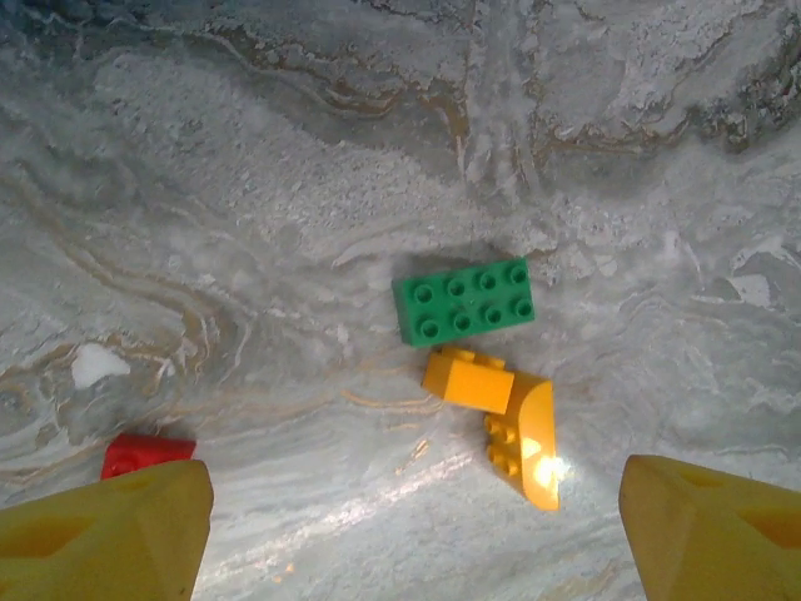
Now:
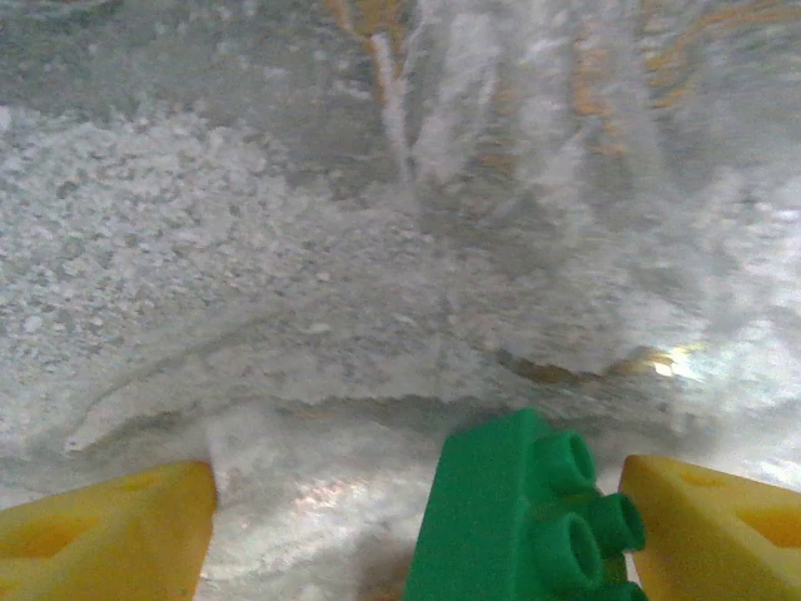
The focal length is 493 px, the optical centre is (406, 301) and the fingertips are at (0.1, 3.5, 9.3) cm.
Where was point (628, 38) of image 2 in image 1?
[528, 147]
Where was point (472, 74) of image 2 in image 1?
[484, 151]
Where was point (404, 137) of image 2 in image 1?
[463, 167]
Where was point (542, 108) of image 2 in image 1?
[504, 164]
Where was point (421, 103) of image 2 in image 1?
[468, 158]
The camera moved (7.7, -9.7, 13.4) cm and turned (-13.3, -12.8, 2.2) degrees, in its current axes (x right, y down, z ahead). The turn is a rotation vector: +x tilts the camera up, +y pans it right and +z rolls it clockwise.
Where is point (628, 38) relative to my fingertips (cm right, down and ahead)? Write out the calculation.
Same point in image 1: (528, 147)
Lens distortion: small
With the camera's turn undone = (528, 147) rotated by (13.3, 12.8, -2.2) degrees = (667, -22)
Parallax in y = -22 − 38 = -60 px
Pixels from centre = -22 − 301 = -323 px
Depth = (focal length × move down − pixels from centre × move ahead) ÷ parallax = (493 × (-9.7) − (-323) × 13.4) ÷ (-60) = (-4782.1 − (-4328.2)) ÷ (-60) = -453.9 ÷ (-60) = 7.6 cm
Right of the camera = (x − centre x) × depth ÷ focal length = (628 − 406) × 7.6 ÷ 493 = 3.4 cm
Down from the camera = (y − centre y) × depth ÷ focal length = (38 − 301) × 7.6 ÷ 493 = -4.1 cm
Offset = (right, down, depth) − fingertips = (3.4, -4.1, 7.6) − (0.1, 3.5, 9.3) = (3.3, -7.6, -1.7) cm
Between the fingers? no
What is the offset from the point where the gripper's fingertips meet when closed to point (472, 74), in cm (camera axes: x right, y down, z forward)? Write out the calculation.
Same point in image 1: (484, 151)
Lens distortion: small
With the camera's turn undone = (484, 151) rotated by (13.3, 12.8, -2.2) degrees = (610, -8)
Parallax in x = 610 − 472 = 138 px
Pixels from centre = 610 − 406 = 204 px
Depth = (focal length × move right − pixels from centre × move ahead) ÷ parallax = (493 × 7.7 − 204 × 13.4) ÷ 138 = (3796.1 − 2733.6) ÷ 138 = 1062.5 ÷ 138 = 7.7 cm
Right of the camera = (x − centre x) × depth ÷ focal length = (472 − 406) × 7.7 ÷ 493 = 1.0 cm
Down from the camera = (y − centre y) × depth ÷ focal length = (74 − 301) × 7.7 ÷ 493 = -3.5 cm
Offset = (right, down, depth) − fingertips = (1.0, -3.5, 7.7) − (0.1, 3.5, 9.3) = (0.9, -7.0, -1.6) cm
Between the fingers? no
